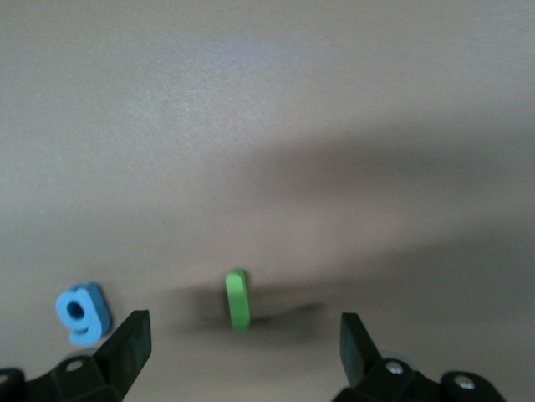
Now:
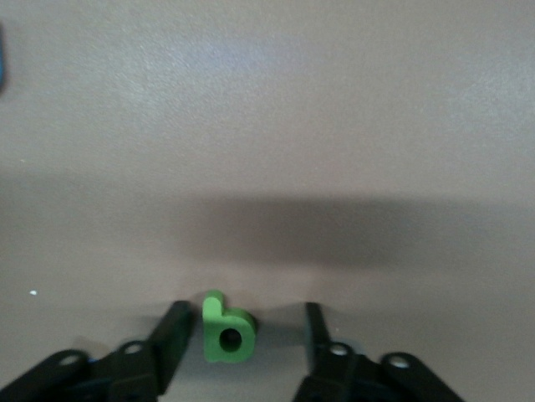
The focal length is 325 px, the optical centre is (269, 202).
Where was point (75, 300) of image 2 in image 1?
out of view
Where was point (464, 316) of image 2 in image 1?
out of view
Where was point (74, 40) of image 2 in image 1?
[149, 282]
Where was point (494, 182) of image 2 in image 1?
out of view
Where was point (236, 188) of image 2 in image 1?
[301, 359]
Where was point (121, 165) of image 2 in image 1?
[208, 360]
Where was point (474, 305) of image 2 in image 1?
out of view
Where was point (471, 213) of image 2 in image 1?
[519, 339]
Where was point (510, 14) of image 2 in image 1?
[506, 167]
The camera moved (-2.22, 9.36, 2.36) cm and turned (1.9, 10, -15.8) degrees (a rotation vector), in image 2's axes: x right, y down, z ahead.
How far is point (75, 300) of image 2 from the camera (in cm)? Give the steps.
Match in image 1: out of view, so can't triangulate
Depth by eye ≈ 15.2 cm
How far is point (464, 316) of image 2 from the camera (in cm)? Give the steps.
Match in image 1: out of view, so can't triangulate
Depth by eye ≈ 15.4 cm
